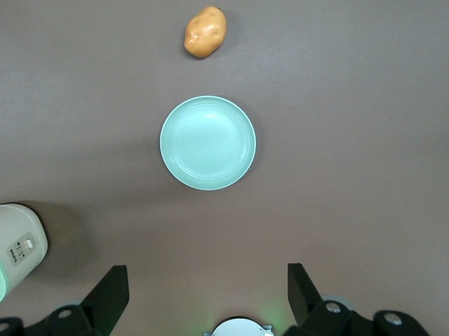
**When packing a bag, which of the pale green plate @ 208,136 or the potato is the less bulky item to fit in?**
the potato

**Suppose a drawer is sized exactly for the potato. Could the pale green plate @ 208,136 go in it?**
no

